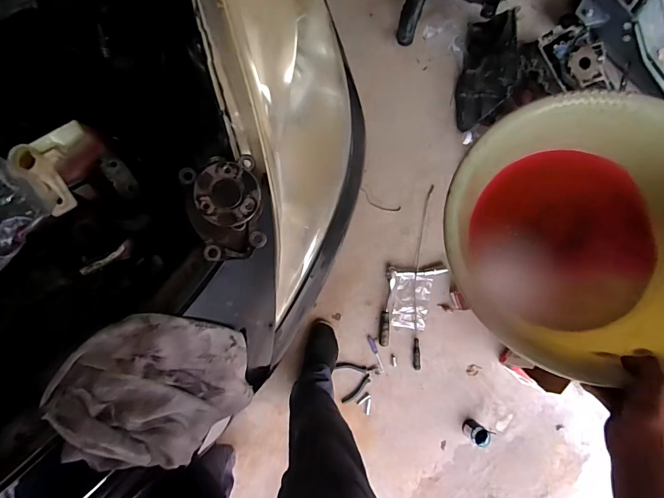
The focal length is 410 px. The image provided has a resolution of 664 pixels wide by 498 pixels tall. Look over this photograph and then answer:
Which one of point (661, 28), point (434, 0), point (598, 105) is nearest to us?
point (598, 105)

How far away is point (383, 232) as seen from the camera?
1.294 metres

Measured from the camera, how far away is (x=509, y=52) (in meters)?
1.274

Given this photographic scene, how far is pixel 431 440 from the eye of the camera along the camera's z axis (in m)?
1.318

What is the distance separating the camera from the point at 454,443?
1325 millimetres

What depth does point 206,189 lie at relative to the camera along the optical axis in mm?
365

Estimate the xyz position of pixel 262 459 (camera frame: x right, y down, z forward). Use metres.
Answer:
(-0.203, 0.619, 1.211)

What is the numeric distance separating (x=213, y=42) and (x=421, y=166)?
1.023 m

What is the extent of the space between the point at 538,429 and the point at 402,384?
52.0cm

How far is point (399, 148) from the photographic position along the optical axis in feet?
4.378

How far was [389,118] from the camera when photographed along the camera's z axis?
1.319 meters

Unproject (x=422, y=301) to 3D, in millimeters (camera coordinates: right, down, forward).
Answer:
(289, 168, 1316)

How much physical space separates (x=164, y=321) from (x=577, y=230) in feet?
1.910

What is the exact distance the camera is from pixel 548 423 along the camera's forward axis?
140.3 centimetres

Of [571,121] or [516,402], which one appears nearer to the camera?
[571,121]

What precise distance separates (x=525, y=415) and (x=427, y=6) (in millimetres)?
1379

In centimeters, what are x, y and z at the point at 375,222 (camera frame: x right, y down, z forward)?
(13.4, -8.3, 127.8)

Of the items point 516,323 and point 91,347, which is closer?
point 91,347

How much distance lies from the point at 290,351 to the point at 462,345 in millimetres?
562

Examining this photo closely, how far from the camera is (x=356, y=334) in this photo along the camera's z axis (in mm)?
1282

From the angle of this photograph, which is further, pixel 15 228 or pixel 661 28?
pixel 661 28

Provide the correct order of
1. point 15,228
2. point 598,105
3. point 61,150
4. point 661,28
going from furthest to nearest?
point 661,28, point 598,105, point 61,150, point 15,228

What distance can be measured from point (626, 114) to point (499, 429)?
1.131m
